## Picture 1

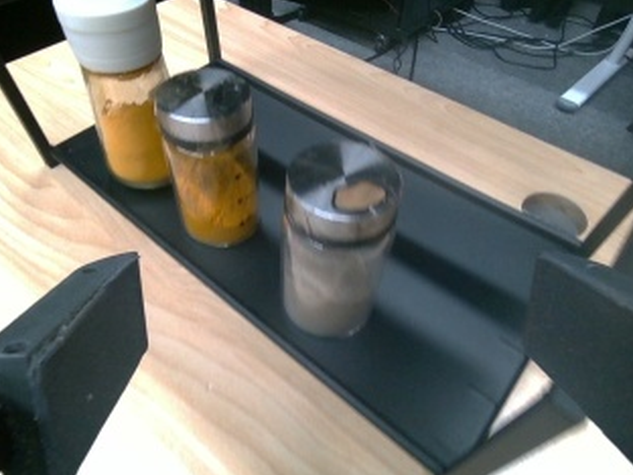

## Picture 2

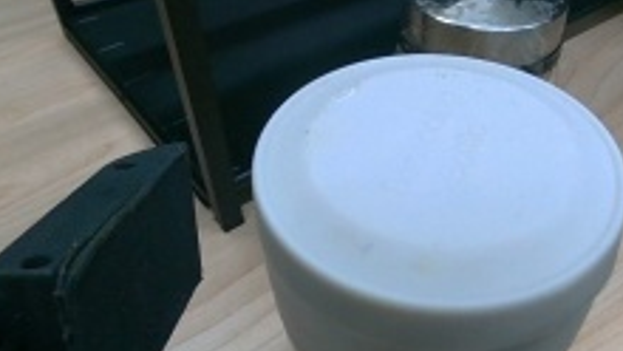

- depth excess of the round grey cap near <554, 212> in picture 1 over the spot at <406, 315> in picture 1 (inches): 3.3
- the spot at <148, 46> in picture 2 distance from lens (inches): 14.9
